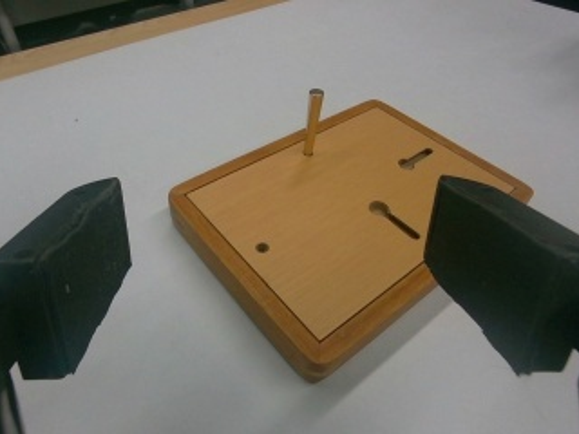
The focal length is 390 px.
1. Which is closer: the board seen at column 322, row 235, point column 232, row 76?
The board seen at column 322, row 235
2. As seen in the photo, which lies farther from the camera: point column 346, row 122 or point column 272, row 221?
Point column 346, row 122
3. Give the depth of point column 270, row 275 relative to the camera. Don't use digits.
Eighteen centimetres
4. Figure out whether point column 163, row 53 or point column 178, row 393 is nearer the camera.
Point column 178, row 393
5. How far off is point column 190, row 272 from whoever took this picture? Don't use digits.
Twenty centimetres
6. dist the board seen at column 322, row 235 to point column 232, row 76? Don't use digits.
Twenty-three centimetres
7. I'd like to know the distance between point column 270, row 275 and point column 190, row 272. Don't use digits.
Five centimetres
